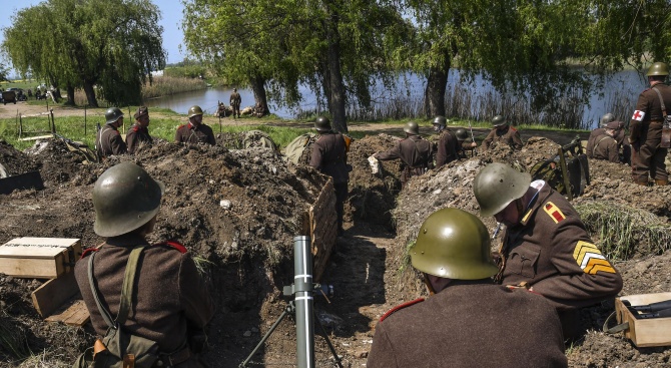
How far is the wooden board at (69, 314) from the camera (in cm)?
472.7
